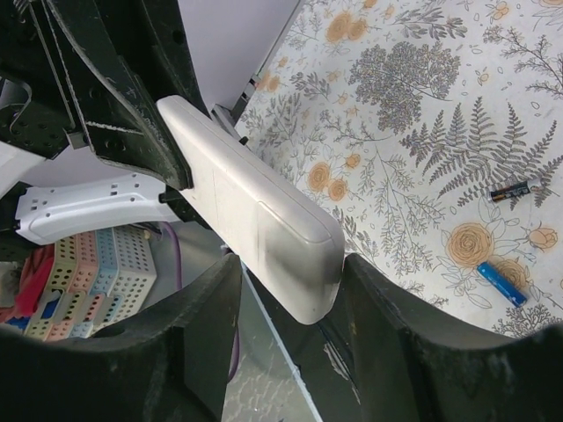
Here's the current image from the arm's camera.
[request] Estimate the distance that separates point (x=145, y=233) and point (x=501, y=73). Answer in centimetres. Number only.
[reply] 75
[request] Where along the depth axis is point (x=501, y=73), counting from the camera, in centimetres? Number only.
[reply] 34
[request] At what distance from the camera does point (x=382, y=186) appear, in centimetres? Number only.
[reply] 41
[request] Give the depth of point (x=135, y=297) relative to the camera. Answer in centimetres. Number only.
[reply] 79
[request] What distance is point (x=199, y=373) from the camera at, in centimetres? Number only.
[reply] 8
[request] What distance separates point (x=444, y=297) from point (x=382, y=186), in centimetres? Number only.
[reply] 14
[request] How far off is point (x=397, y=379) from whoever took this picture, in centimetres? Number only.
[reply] 7
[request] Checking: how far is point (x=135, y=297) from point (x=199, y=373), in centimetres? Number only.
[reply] 77
